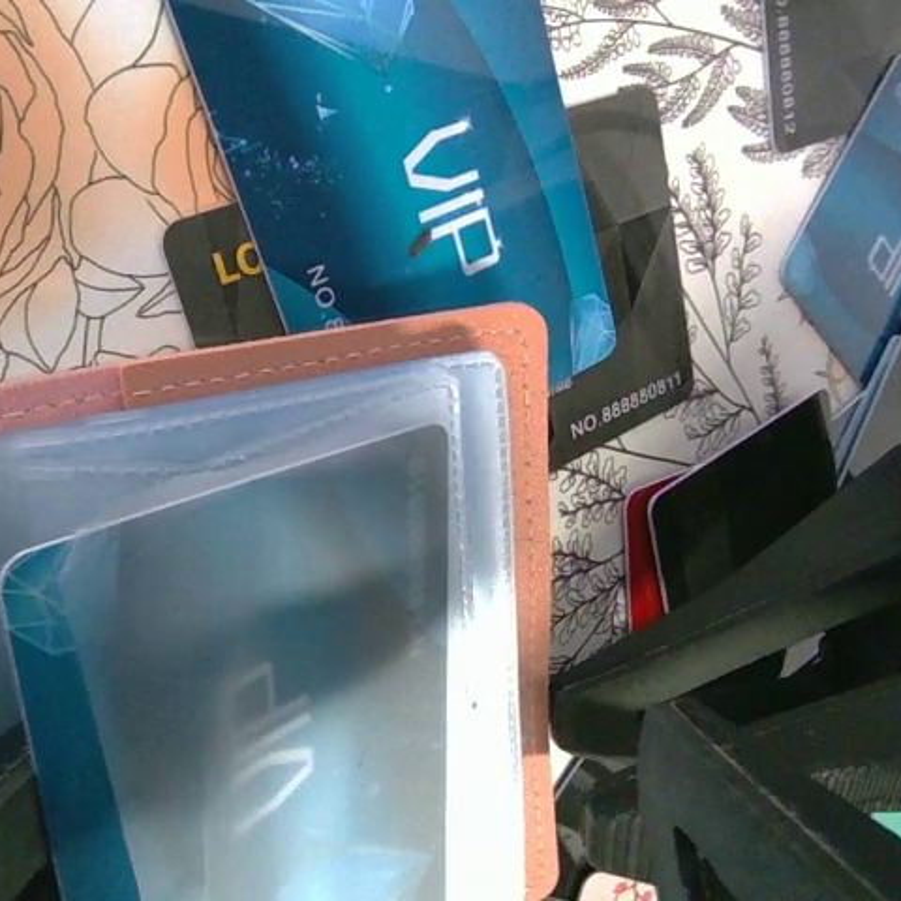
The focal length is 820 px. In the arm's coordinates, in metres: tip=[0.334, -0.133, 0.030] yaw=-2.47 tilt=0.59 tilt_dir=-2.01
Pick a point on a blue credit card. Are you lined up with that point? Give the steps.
Blue credit card: at (385, 107)
Going straight down, the gripper lands at: (353, 718)
Gap right in the picture ~ 0.015 m
Gap up in the picture ~ 0.076 m
Picture right, in the arm's axes = (cos(yaw), sin(yaw)) = (cos(-2.47), sin(-2.47)) = (-0.783, -0.622)
Picture up, in the arm's axes = (-sin(yaw), cos(yaw)) = (0.622, -0.783)
Move = gap right * picture right + gap up * picture up = 0.015 * (-0.783, -0.622) + 0.076 * (0.622, -0.783) = (0.036, -0.069) m
New position = tip + move = (0.334, -0.133) + (0.036, -0.069) = (0.370, -0.202) m
Length of the move = sqrt(0.036**2 + (-0.069)**2) = 0.078 m
Lined up (within 0.02 m)? 0.078 >= 0.02, so no
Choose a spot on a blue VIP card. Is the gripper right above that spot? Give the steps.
Blue VIP card: at (860, 254)
Going straight down, the gripper lands at: (353, 718)
Gap right in the picture ~ 0.129 m
Gap up in the picture ~ 0.059 m
Picture right, in the arm's axes = (cos(yaw), sin(yaw)) = (cos(-2.47), sin(-2.47)) = (-0.783, -0.622)
Picture up, in the arm's axes = (-sin(yaw), cos(yaw)) = (0.622, -0.783)
Move = gap right * picture right + gap up * picture up = 0.129 * (-0.783, -0.622) + 0.059 * (0.622, -0.783) = (-0.064, -0.126) m
New position = tip + move = (0.334, -0.133) + (-0.064, -0.126) = (0.270, -0.259) m
Length of the move = sqrt((-0.064)**2 + (-0.126)**2) = 0.141 m
Lined up (within 0.02 m)? 0.141 >= 0.02, so no
